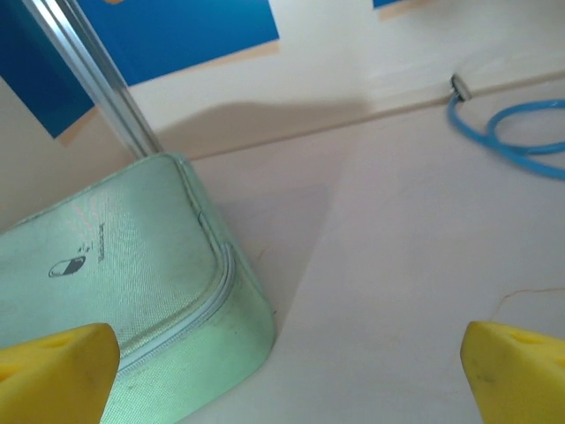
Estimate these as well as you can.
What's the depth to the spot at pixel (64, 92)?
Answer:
~46.3cm
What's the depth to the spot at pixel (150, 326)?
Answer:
~19.9cm
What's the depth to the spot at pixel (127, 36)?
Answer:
~48.2cm
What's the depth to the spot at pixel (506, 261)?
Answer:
~25.8cm
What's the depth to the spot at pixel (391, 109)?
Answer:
~49.8cm
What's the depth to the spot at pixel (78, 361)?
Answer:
~7.9cm
